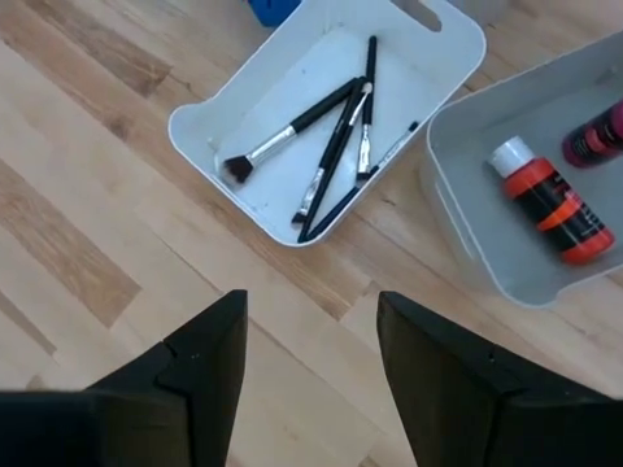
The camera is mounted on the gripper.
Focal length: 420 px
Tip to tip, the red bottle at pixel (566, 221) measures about 10.1 cm.
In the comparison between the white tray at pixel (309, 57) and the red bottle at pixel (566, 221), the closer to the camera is the red bottle.
